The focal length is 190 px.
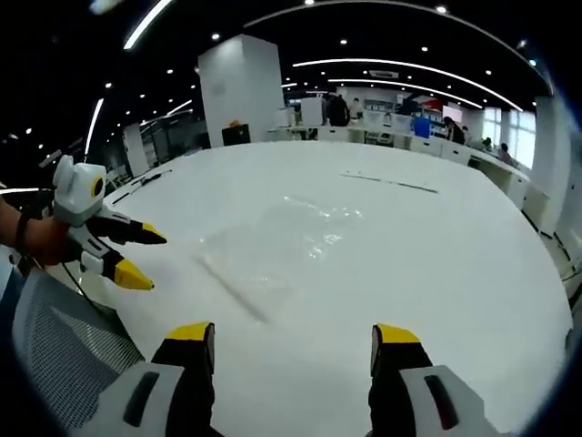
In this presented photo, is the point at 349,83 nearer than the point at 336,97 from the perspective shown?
No

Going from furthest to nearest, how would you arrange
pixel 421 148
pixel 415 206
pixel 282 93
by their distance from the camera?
pixel 282 93 > pixel 421 148 > pixel 415 206

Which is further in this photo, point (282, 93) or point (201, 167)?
point (282, 93)

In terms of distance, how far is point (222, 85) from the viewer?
1486 millimetres

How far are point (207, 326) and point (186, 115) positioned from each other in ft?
14.05

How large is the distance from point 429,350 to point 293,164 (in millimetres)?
651

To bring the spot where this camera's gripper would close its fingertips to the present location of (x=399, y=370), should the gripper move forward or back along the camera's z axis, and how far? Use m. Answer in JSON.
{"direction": "back", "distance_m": 0.073}

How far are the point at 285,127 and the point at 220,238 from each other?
199.8cm

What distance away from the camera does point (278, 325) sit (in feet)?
0.57

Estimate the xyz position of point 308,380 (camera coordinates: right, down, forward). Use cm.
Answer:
(1.4, 12.4, 12.4)

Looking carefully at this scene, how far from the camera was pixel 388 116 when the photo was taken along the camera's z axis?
1.68m

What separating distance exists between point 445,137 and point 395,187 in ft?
11.63

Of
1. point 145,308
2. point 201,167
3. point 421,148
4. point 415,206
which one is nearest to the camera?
point 145,308

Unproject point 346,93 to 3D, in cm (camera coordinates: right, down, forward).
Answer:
(127.9, -321.2, 355.0)

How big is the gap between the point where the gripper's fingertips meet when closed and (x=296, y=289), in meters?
0.08

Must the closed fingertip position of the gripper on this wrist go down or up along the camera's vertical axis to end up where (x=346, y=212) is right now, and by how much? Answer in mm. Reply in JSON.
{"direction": "up", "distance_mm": 88}

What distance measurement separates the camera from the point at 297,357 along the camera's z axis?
0.14 metres

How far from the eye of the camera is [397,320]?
15.9 centimetres

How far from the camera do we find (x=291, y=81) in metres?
3.18

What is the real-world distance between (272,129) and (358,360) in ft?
7.36

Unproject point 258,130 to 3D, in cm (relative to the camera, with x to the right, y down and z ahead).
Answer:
(-36.1, -109.5, 189.7)

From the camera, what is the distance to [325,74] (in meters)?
3.15

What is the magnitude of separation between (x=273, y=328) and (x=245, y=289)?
0.06 m

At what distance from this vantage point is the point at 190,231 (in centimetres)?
32.8

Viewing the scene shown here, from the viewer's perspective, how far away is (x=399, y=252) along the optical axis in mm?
242

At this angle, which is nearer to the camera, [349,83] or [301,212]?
[301,212]

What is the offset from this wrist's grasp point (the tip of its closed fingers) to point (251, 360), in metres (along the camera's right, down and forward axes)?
(-0.047, 0.061, 0.014)
